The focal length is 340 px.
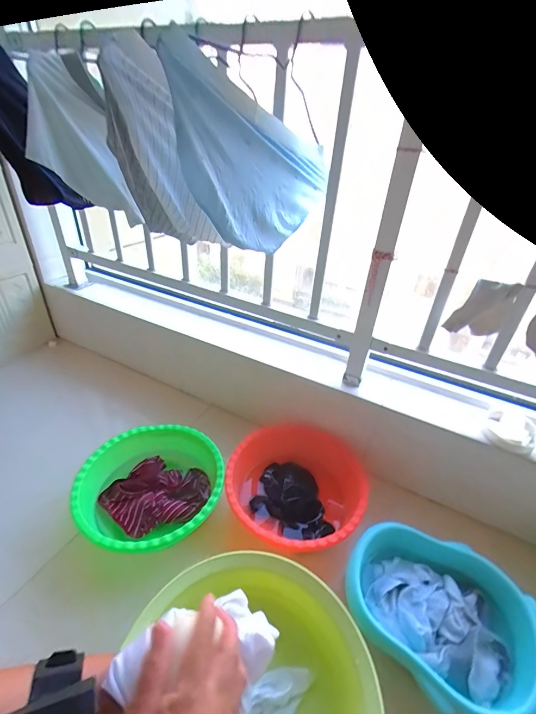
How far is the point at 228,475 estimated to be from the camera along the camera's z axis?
75.0 centimetres

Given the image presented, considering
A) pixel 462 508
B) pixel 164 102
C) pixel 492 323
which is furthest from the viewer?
pixel 462 508

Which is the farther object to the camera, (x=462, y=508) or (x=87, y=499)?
(x=462, y=508)

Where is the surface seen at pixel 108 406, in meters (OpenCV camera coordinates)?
(-0.713, 0.223, 1.537)

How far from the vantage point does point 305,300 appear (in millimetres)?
872

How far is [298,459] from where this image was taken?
869 mm

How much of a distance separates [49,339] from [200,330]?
0.654 metres

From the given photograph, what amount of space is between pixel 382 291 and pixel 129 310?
0.830 m

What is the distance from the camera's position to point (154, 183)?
1.882 ft

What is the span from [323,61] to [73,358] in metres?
1.286

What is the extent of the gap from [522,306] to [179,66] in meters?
0.653

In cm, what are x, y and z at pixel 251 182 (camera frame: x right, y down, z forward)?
(-2.9, -30.5, 59.7)

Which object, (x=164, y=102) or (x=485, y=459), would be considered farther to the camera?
(x=485, y=459)

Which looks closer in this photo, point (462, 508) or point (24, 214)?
point (462, 508)

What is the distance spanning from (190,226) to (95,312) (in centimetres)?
72.5

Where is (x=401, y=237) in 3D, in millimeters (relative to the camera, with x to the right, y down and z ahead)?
(247, -221, 633)

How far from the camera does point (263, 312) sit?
35.51 inches

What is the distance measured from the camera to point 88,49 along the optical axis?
0.798 m

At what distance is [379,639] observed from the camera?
0.549m

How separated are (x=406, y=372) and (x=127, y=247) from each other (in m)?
1.348

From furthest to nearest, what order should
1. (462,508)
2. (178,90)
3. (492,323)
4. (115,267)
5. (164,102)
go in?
(115,267), (462,508), (492,323), (164,102), (178,90)

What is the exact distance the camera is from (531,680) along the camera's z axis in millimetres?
502

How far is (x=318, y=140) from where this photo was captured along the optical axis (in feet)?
2.212
